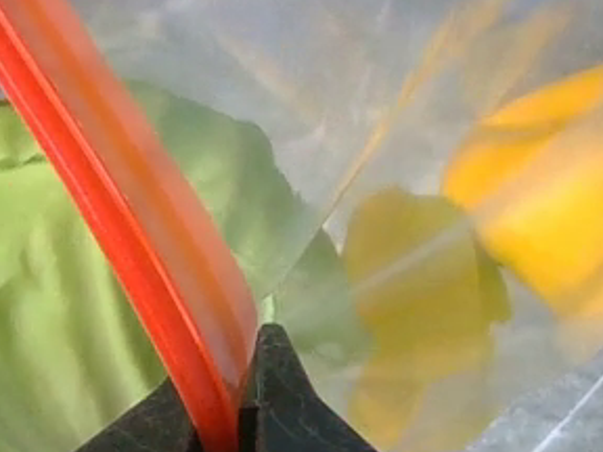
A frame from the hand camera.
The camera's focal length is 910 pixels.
> Camera distance of pixel x=507, y=233?
Options: 27.3cm | 92.6cm | 50.3cm | 14.8cm
27.3cm
> Find the distance between pixel x=294, y=151 and the camera.
Options: 20.0cm | 39.7cm
39.7cm
> When you look at this photo, can you tell me which of the two, pixel x=97, y=116 or pixel x=597, y=369, is positioned farther away from the camera that took it?
Options: pixel x=597, y=369 | pixel x=97, y=116
pixel x=597, y=369
> What's the range from the camera to pixel x=373, y=164?
Options: 22.2cm | 12.9cm | 38.5cm | 7.4cm
38.5cm
> Distance from pixel x=511, y=34 to pixel x=597, y=369?
Options: 6.6cm | 13.6cm
13.6cm
> is the camera less than 87cm away from pixel x=423, y=116
Options: No | Yes
Yes
> Camera-to-pixel x=511, y=34 range?
Options: 50.2cm | 71.0cm | 25.2cm | 35.5cm
35.5cm
